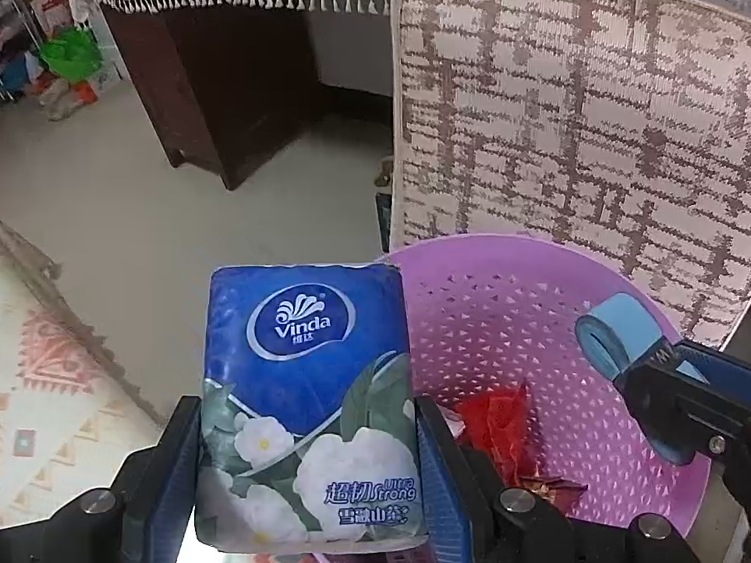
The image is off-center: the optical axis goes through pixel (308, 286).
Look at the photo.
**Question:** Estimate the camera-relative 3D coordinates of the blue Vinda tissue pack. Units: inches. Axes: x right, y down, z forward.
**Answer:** (0.0, 1.2, 4.1)

